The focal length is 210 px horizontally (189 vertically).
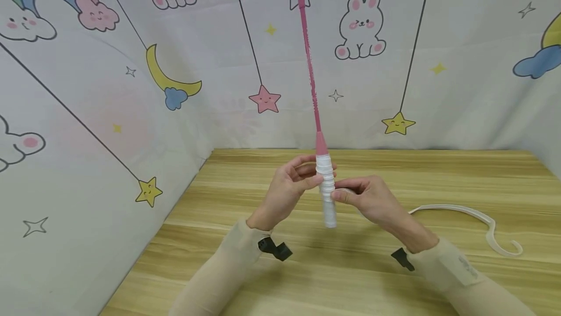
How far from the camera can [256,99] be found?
67.7 centimetres

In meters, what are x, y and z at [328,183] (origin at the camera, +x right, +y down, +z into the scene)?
(0.078, 0.049, 0.372)

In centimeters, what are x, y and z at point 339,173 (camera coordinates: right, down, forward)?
(15.4, 5.0, 60.2)

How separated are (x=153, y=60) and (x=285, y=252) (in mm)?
640

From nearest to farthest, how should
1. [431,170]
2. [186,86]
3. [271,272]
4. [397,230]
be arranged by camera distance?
[397,230], [271,272], [431,170], [186,86]

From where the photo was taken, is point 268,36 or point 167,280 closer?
point 167,280

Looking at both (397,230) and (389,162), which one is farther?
(389,162)

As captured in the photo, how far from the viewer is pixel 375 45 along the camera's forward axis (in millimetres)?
507

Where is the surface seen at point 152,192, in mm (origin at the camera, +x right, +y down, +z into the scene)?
(-350, 102, 569)

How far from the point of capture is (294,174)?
1.303 ft

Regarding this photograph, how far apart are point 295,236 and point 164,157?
0.443 meters

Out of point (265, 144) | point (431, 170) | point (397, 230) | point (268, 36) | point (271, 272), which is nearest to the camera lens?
point (397, 230)

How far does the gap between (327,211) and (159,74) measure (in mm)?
615

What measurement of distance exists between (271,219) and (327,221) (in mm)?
108

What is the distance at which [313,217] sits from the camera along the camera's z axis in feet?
1.793

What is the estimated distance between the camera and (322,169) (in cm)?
36.2

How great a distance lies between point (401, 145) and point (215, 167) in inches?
24.59

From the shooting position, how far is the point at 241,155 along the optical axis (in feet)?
2.624

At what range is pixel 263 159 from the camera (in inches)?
30.20

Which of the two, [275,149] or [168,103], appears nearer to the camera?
[168,103]

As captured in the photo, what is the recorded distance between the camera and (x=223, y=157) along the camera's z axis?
0.798 metres

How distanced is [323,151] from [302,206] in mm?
277

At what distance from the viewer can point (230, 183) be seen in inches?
27.11
